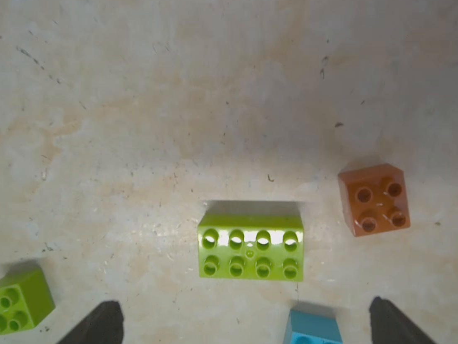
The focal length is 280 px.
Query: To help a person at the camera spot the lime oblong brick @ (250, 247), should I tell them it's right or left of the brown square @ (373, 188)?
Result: Left.
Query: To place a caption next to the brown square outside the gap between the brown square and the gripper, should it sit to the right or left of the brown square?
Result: Right.
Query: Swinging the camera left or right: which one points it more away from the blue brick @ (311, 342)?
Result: Left.
